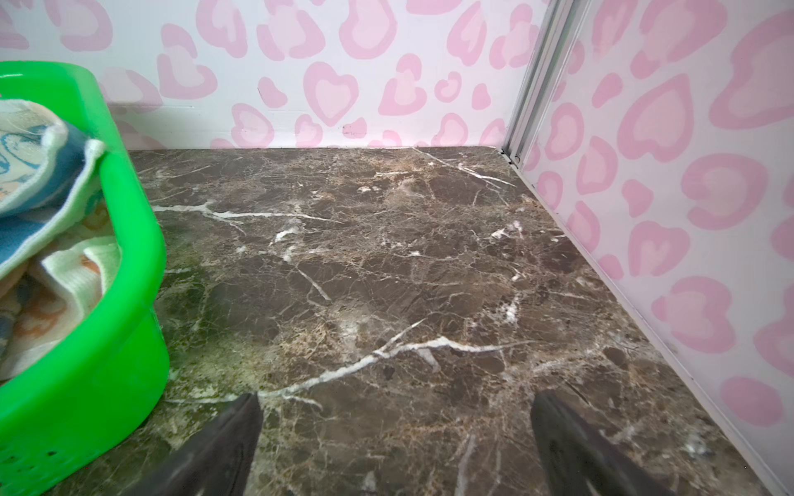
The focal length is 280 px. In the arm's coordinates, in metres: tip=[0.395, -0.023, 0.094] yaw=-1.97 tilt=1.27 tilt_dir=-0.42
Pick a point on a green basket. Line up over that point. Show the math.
Green basket: pixel (89, 414)
Spot straight below the gripper: (384, 465)
Error right in the image ≈ -0.130 m
Error up in the image ≈ 0.009 m
Image right, in the arm's axes = (cos(yaw), sin(yaw)) = (cos(-1.97), sin(-1.97)) = (-0.389, -0.921)
Image up, in the arm's axes = (-sin(yaw), cos(yaw)) = (0.921, -0.389)
Move = error right × image right + error up × image up = -0.130 × (-0.389, -0.921) + 0.009 × (0.921, -0.389) = (0.059, 0.116) m
New position = tip + move = (0.395, -0.023) + (0.059, 0.116) = (0.454, 0.093) m
Distance to move = √(0.059² + 0.116²) = 0.130 m
Lined up before moving (within 0.02 m)? 0.130 ≥ 0.02, so no
